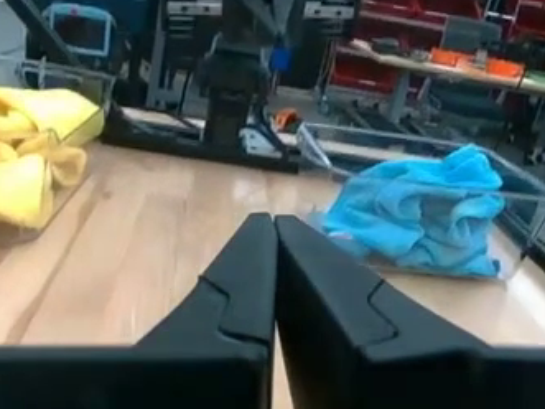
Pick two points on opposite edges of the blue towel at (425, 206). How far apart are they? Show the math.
Real span ~ 15.7 cm
Edge pixels: (337, 198), (498, 213)
Span in the image = sqrt((498 - 337)**2 + (213 - 198)**2) = 162 px
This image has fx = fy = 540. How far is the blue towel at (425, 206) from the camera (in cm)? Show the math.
Depth = focal length * real span / span in the image = 540 * 15.7 / 162 = 52.3 cm
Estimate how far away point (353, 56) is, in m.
3.674
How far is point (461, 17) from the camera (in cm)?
371.1
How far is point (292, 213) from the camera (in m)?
0.607
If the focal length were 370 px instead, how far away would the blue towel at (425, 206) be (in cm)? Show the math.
Depth = focal length * real span / span in the image = 370 * 15.7 / 162 = 35.9 cm
